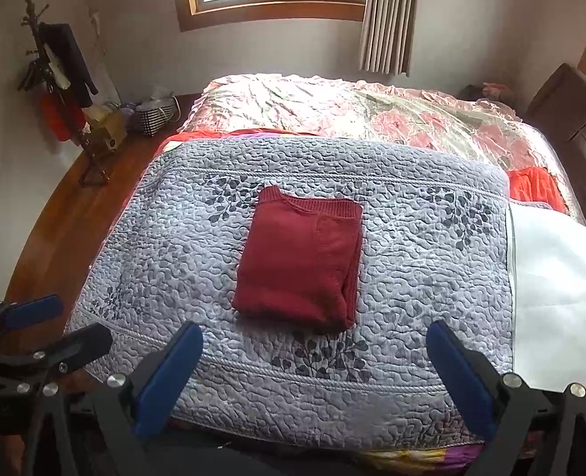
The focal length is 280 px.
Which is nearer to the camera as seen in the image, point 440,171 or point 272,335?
point 272,335

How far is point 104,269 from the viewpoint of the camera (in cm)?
71.5

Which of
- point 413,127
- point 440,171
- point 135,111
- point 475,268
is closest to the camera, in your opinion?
point 475,268

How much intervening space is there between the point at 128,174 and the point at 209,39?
125.4cm

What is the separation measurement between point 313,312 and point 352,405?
19.8 cm

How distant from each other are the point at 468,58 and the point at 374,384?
216.4 centimetres

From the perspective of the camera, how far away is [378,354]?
469 mm

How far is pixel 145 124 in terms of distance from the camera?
2070 mm

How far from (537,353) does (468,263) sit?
30.2 cm

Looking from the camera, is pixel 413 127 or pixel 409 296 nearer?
pixel 409 296

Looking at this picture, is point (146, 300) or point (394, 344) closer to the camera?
point (394, 344)

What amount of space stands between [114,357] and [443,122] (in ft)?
5.250

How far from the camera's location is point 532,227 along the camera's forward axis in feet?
1.788

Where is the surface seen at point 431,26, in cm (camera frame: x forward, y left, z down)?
(126.8, -89.3, -145.8)

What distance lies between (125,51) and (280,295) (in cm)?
266.7

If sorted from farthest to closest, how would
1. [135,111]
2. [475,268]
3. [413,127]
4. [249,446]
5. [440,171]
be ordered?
[135,111] > [413,127] > [440,171] > [475,268] > [249,446]

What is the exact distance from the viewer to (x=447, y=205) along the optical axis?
59.2 centimetres

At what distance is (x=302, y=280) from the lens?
0.519 m

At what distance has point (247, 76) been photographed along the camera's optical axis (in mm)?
1462

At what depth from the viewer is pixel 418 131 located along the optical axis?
113.2cm

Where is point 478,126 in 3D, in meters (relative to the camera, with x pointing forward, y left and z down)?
(1.094, -0.938, -0.590)

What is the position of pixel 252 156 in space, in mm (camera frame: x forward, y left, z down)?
(768, 120, -236)

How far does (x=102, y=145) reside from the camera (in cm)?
199.4
